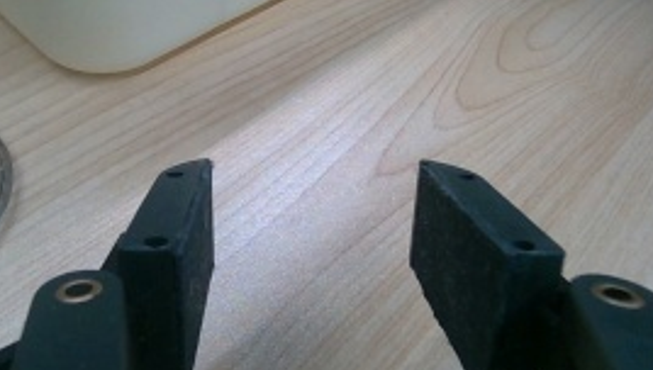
[request] How big is the depth gap between the surface at x=542, y=149 and the surface at x=388, y=307?
[A] 4.5 centimeters
[B] 3.2 centimeters
[reply] A
[request] In this picture, how far from the camera is the surface at x=283, y=171?
[A] 15.6 centimeters
[B] 7.4 centimeters
[C] 1.7 centimeters
[D] 3.5 centimeters
[reply] A
[request] Distance of the surface at x=595, y=227 from the lens?
[A] 33.0 centimeters
[B] 16.2 centimeters
[C] 23.1 centimeters
[reply] B
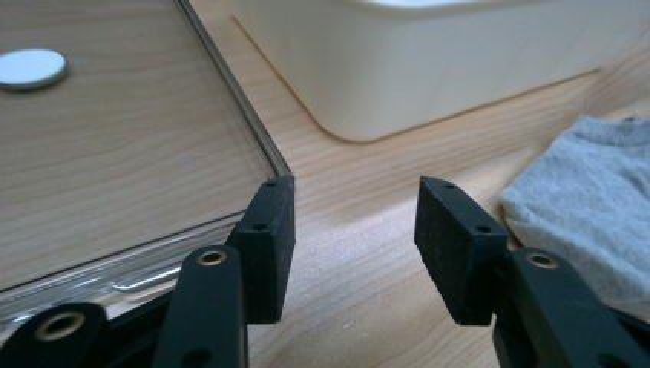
[request] In this picture, how far from the camera is the surface at x=261, y=310?
[A] 7.6 centimeters
[B] 5.1 centimeters
[reply] A
[request] Distance of the surface at x=541, y=345 from the lens?
[A] 5.2 centimeters
[B] 11.5 centimeters
[C] 1.1 centimeters
[D] 2.4 centimeters
[reply] A
